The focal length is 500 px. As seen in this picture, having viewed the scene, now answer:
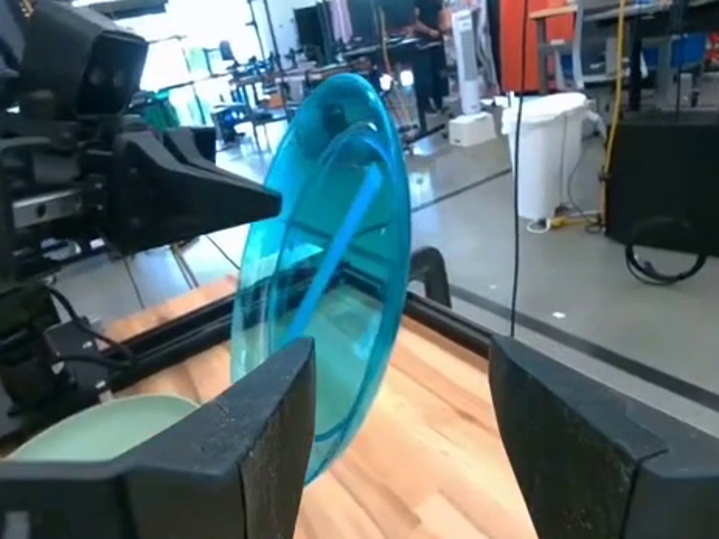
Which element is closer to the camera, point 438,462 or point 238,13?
point 438,462

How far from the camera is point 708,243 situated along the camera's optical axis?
6.833ft

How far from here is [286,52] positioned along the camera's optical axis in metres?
4.566

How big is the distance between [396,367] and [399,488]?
0.143 meters

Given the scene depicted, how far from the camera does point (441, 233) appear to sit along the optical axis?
9.646 feet

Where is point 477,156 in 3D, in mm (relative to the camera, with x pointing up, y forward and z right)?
(946, 4184, 987)

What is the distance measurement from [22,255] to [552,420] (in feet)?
0.661

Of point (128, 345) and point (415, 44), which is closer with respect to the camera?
point (128, 345)

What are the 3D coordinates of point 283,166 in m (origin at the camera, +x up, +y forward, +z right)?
(0.051, 0.252, -0.038)

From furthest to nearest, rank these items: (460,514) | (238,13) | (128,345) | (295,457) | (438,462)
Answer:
1. (238,13)
2. (128,345)
3. (438,462)
4. (460,514)
5. (295,457)

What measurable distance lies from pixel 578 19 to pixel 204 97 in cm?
303.9

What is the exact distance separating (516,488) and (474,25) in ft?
15.349

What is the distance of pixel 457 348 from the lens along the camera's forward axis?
495 millimetres

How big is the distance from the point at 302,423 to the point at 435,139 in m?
5.052

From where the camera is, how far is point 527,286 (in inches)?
87.85

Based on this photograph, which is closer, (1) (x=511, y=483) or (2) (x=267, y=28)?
(1) (x=511, y=483)

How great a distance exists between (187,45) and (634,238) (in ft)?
12.809

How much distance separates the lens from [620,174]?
2164mm

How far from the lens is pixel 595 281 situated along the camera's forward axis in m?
2.168

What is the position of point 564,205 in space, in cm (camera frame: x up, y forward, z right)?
(36.8, 288.8, 118.5)

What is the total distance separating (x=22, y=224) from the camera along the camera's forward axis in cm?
19.4

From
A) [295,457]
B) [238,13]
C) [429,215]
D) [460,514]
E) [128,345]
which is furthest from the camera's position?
[238,13]

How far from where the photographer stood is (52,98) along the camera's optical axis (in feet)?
0.798
